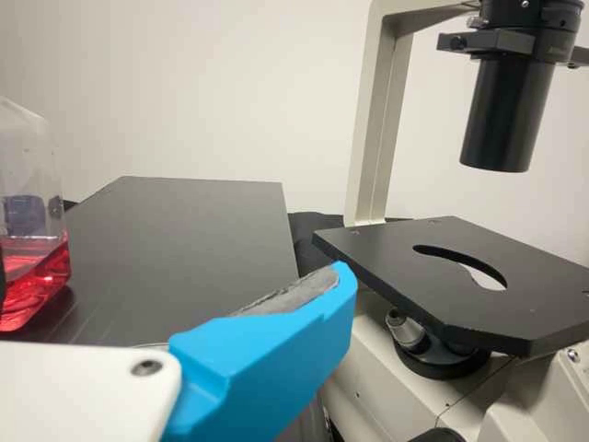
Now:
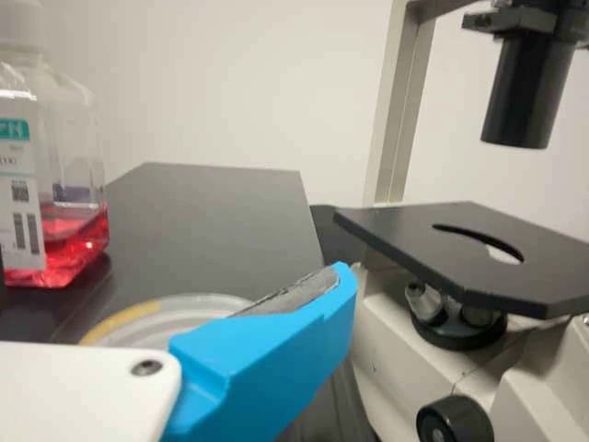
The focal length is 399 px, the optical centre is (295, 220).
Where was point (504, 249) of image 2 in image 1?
[488, 272]
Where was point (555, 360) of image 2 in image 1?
[540, 394]
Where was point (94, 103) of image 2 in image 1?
[48, 131]
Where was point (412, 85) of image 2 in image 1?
[391, 100]
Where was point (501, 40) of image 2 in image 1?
[478, 61]
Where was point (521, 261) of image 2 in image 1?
[505, 288]
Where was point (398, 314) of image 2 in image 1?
[380, 339]
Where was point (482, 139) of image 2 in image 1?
[461, 161]
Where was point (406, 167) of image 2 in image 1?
[387, 182]
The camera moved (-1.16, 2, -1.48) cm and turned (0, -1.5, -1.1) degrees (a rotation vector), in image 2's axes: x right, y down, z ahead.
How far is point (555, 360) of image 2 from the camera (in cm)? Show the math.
In image 1: (540, 394)
Lens distortion: small
Without the rotation = (540, 394) rotated by (0, 1.5, 1.1) degrees = (551, 402)
Parallax in y = 402 - 360 = 42 px
Pixels from centre = 402 - 220 = 182 px
Depth = (focal length · move down - pixels from centre · move ahead) / parallax = (399 · 2 - 182 · (-1.48)) / 42 = (798 - (-269.36)) / 42 = 1067.36 / 42 = 25.4 cm
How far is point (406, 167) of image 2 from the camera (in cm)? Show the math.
In image 1: (387, 182)
Lens distortion: small
Without the rotation = (387, 182) rotated by (0, 1.5, 1.1) degrees = (399, 184)
Parallax in y = 184 - 167 = 17 px
Pixels from centre = 184 - 220 = -36 px
Depth = (focal length · move down - pixels from centre · move ahead) / parallax = (399 · 2 - (-36) · (-1.48)) / 17 = (798 - 53.28) / 17 = 744.72 / 17 = 43.8 cm
